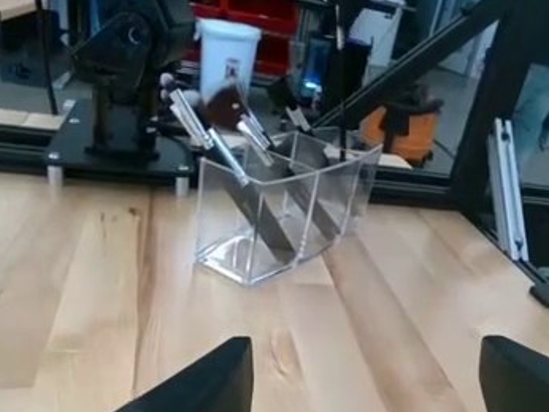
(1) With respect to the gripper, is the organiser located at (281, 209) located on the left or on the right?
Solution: left
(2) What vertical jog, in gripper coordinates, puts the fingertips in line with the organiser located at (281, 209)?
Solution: 2.5 centimetres down
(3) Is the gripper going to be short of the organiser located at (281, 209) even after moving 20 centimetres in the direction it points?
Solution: yes
